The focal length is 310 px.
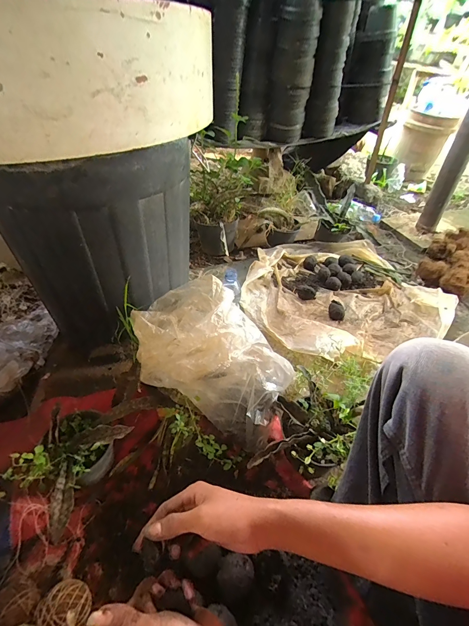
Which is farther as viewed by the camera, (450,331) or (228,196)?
(228,196)

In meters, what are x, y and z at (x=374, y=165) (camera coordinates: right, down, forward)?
(0.850, -0.894, 1.869)

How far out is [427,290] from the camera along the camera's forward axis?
42.70 inches

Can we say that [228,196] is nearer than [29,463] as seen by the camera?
No

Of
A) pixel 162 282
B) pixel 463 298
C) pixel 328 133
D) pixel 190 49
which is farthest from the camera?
pixel 328 133

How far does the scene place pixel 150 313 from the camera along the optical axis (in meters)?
0.678

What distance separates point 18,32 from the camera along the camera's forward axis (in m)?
0.316

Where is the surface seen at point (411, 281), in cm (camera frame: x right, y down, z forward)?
(68.5, -12.1, 119.0)

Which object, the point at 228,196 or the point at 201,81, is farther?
the point at 228,196

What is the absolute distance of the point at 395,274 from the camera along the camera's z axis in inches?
48.02

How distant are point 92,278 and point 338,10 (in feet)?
4.083

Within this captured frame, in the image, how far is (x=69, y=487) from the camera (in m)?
0.502

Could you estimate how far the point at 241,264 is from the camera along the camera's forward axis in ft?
4.125

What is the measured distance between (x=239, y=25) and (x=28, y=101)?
1110 mm

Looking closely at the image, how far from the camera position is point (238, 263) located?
4.120 feet

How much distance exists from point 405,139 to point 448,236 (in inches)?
37.21

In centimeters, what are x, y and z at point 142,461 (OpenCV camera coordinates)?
(-19.7, 31.6, 65.3)

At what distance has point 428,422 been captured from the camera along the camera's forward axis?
0.341m

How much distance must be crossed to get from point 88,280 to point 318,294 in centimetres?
77.2

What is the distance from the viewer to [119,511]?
59.0 cm

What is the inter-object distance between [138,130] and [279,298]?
2.392 ft

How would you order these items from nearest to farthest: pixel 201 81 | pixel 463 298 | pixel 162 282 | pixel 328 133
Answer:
pixel 201 81
pixel 162 282
pixel 463 298
pixel 328 133

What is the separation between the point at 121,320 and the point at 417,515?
0.592 meters
